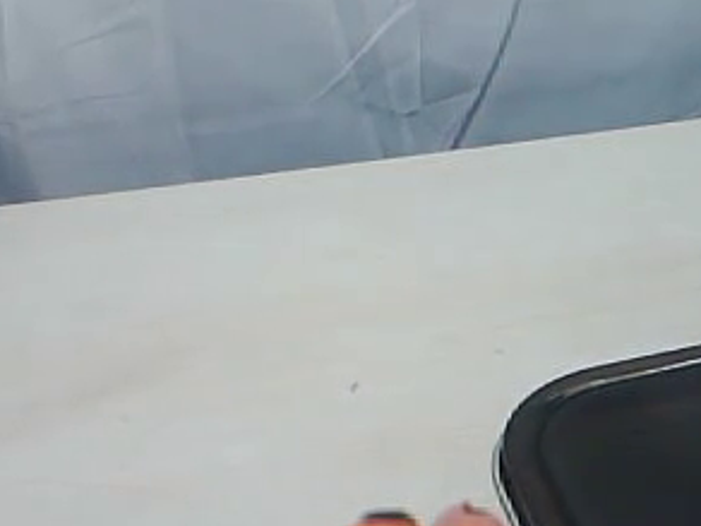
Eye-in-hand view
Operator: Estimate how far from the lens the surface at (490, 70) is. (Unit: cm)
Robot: About 76.5 cm
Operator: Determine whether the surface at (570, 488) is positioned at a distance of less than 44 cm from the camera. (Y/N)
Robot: Y
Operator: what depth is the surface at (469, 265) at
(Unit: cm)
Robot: About 57.2 cm
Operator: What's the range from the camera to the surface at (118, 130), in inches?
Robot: About 29.3 in
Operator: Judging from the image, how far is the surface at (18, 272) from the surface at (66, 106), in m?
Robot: About 0.174 m
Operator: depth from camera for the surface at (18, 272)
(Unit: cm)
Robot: About 59.6 cm
